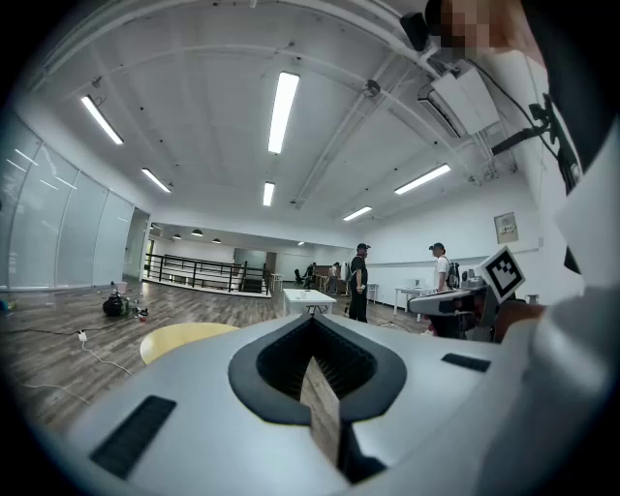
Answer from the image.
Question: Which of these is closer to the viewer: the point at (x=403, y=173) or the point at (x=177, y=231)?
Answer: the point at (x=403, y=173)

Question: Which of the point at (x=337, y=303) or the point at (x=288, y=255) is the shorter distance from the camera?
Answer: the point at (x=337, y=303)

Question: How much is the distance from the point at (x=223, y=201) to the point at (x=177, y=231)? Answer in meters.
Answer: 2.25 m

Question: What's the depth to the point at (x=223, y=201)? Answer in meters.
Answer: 4.58 m

